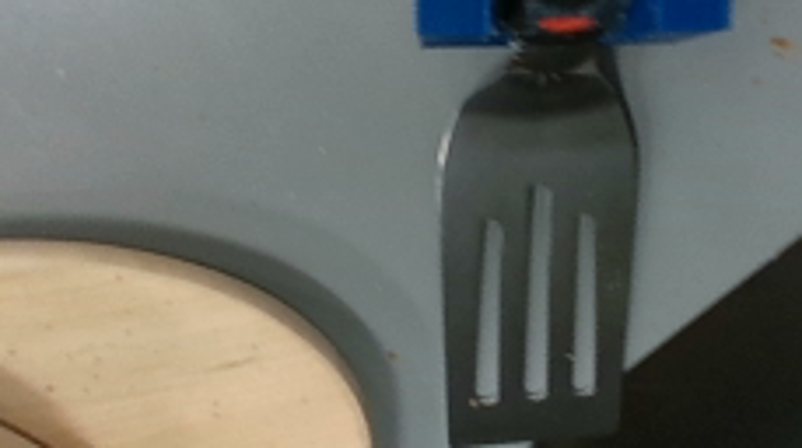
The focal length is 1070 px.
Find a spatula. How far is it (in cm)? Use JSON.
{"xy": [537, 180], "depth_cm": 22.5}
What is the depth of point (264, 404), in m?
0.224
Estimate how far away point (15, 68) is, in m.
0.206
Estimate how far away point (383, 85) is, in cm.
21.6
